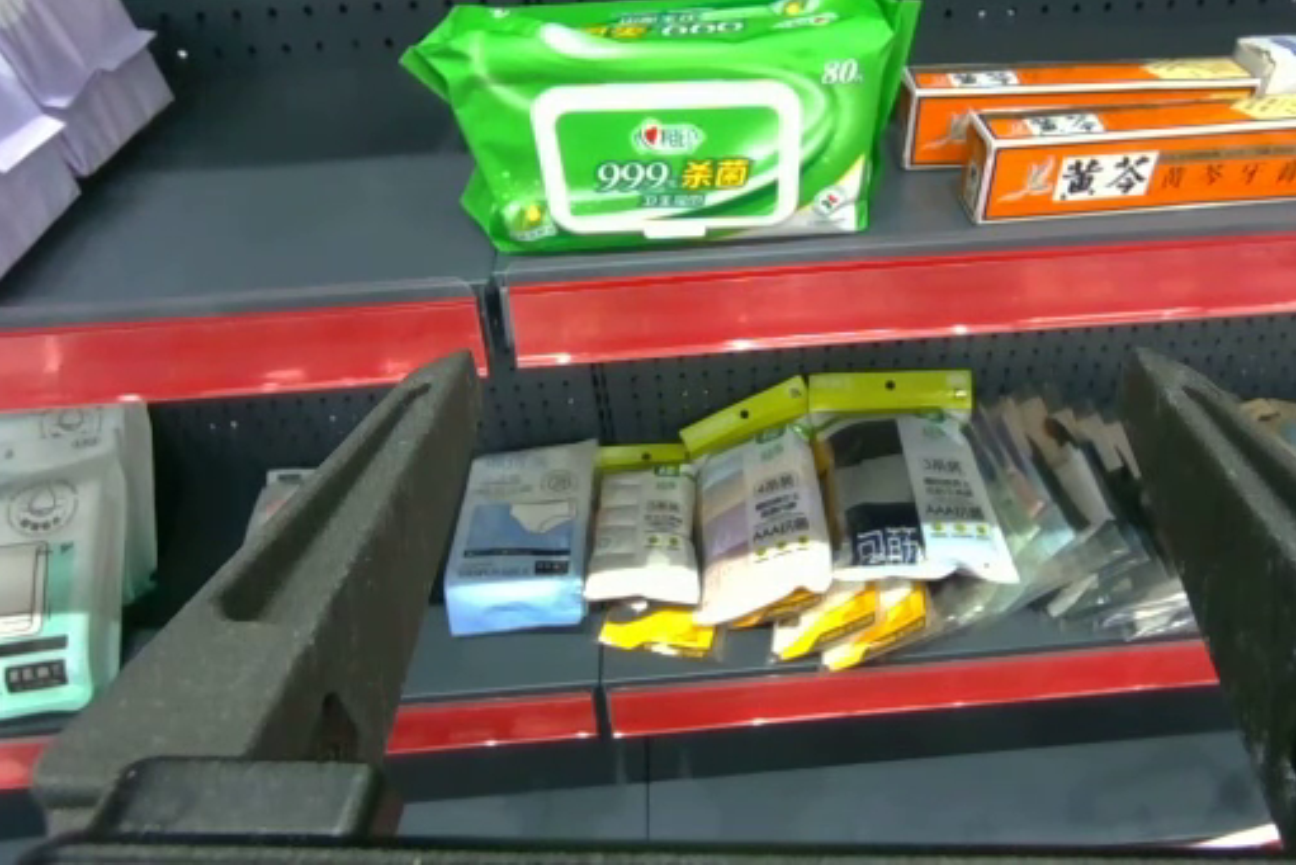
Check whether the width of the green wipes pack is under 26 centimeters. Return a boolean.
True
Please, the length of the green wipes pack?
18.3 centimeters
